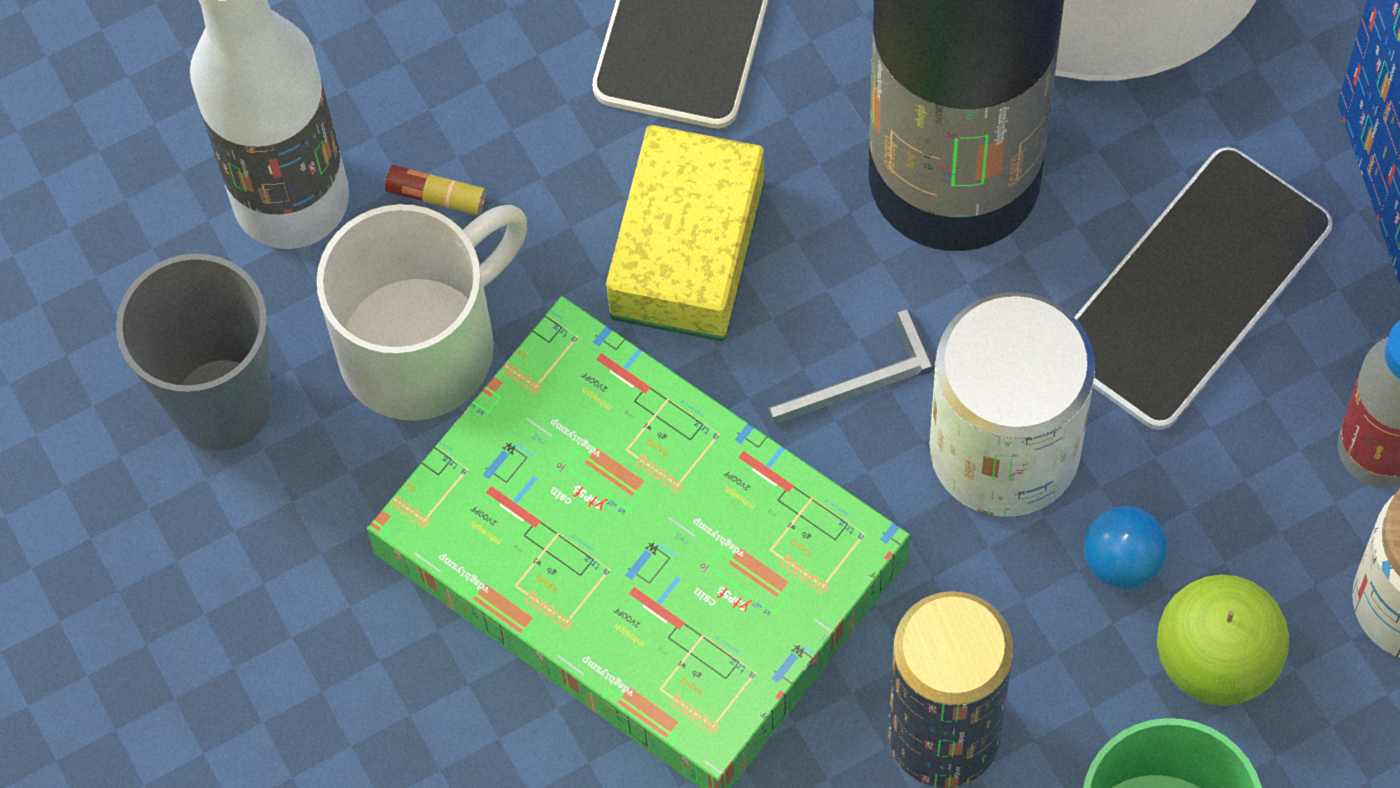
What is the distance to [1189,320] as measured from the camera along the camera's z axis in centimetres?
184.7

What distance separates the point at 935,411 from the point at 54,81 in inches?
19.82

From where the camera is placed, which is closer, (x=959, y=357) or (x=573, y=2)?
(x=959, y=357)

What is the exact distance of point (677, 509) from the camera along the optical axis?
1786 mm

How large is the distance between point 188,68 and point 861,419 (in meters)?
0.399

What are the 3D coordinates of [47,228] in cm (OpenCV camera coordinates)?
(-33.2, -8.4, 189.4)

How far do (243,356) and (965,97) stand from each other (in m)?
0.390

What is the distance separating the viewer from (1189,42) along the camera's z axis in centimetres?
189.3

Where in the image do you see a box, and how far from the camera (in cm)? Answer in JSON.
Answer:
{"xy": [640, 546], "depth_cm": 177.9}

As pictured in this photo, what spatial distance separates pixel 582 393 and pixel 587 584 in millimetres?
99

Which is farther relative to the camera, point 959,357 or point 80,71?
point 80,71

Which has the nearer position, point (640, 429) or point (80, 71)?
point (640, 429)

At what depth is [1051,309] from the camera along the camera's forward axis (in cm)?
174.0

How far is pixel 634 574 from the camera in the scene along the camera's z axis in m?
1.773

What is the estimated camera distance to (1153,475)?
1.824 metres

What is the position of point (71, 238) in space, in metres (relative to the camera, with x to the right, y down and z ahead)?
(-0.319, -0.079, 1.892)

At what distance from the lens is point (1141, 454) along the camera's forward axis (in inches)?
72.01

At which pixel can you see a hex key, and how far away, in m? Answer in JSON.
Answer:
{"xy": [867, 380], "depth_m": 1.839}

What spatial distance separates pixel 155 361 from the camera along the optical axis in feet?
5.952
